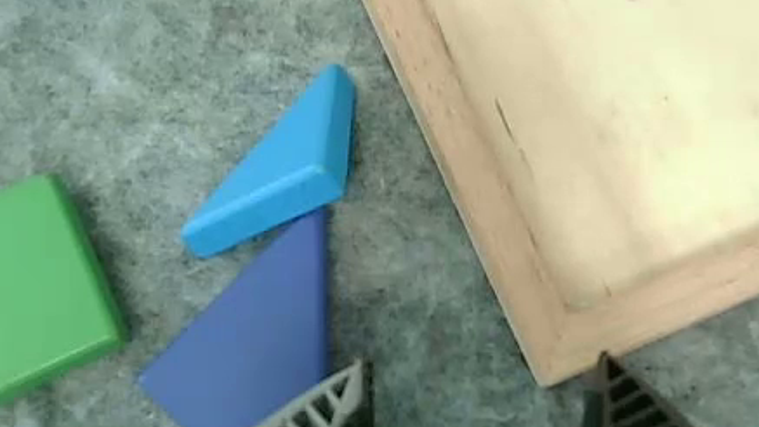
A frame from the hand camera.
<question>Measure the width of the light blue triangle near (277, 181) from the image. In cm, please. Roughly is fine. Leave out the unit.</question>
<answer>2</answer>
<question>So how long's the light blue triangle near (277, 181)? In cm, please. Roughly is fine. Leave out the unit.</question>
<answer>4</answer>
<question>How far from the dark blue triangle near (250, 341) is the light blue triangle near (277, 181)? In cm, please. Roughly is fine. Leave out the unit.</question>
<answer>3</answer>
